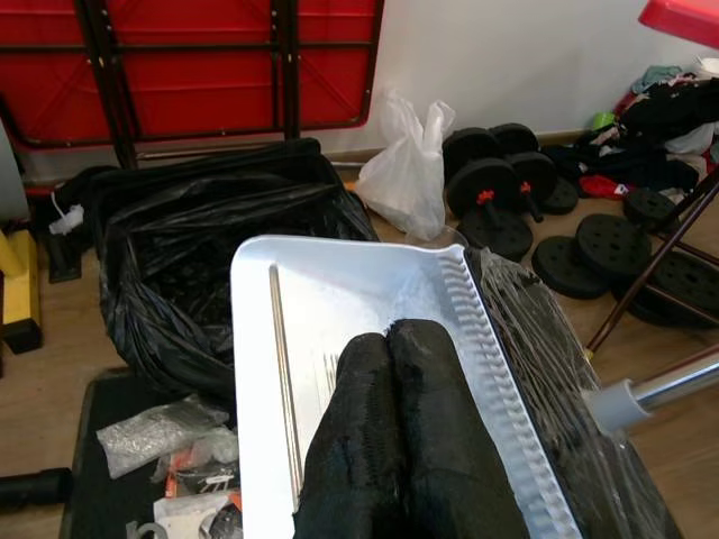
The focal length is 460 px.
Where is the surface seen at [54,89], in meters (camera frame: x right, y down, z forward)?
(-0.671, -0.391, 0.985)

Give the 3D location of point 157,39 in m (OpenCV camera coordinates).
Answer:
(-0.445, -0.496, 0.981)

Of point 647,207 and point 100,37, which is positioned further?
point 647,207

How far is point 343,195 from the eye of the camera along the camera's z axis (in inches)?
37.18

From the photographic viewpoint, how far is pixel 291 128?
116.4 cm

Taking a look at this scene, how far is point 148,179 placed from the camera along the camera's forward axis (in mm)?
875

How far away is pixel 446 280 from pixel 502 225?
1045 mm

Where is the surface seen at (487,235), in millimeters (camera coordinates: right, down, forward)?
(335, -93, 1248)

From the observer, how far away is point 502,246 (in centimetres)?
122.2

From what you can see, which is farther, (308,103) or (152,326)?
(308,103)

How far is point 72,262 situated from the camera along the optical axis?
1.094 meters

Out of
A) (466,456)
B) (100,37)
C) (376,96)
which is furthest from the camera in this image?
(376,96)

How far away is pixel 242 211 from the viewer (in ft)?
2.851

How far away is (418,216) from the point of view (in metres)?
1.261

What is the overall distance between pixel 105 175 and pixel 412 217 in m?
0.745

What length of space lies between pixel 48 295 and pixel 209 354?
0.566m

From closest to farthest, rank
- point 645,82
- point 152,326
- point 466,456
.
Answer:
point 466,456, point 152,326, point 645,82

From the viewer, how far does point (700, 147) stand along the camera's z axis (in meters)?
1.538

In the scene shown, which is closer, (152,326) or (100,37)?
(152,326)

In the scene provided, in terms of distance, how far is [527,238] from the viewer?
125.3 centimetres

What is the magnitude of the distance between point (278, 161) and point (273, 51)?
298mm

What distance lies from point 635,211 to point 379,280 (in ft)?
4.738
